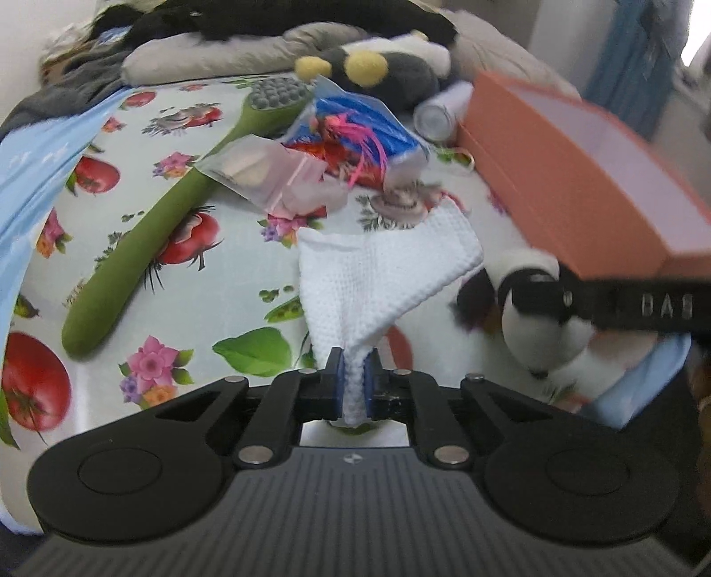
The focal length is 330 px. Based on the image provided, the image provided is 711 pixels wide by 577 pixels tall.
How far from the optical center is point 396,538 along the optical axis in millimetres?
38

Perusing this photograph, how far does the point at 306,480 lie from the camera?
5.2 centimetres

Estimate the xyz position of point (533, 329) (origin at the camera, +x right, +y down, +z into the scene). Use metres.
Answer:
(0.099, 0.028, 0.164)

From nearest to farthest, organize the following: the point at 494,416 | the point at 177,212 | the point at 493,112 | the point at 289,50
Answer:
the point at 494,416 < the point at 177,212 < the point at 493,112 < the point at 289,50

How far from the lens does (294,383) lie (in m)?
0.094

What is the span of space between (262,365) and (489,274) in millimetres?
167

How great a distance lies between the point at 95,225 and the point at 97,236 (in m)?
0.016

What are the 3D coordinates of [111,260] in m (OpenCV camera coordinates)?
(-0.190, -0.015, 0.210)

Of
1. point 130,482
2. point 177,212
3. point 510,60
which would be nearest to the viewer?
point 130,482

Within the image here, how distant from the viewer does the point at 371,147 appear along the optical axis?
12.99 inches

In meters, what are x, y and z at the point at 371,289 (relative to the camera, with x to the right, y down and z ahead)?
(0.008, 0.004, 0.150)

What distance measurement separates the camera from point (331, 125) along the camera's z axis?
13.18 inches

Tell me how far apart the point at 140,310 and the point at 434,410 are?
9.07 inches

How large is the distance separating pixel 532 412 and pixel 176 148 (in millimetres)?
442

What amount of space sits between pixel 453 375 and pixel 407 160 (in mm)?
224

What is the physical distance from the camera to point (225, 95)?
455 millimetres

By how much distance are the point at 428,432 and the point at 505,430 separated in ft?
0.058

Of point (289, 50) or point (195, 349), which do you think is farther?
point (289, 50)

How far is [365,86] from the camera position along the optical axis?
0.390 metres

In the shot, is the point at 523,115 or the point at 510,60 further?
the point at 510,60

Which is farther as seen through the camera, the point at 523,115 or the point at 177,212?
the point at 523,115

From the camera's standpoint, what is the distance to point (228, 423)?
76mm

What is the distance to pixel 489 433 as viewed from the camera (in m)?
0.068
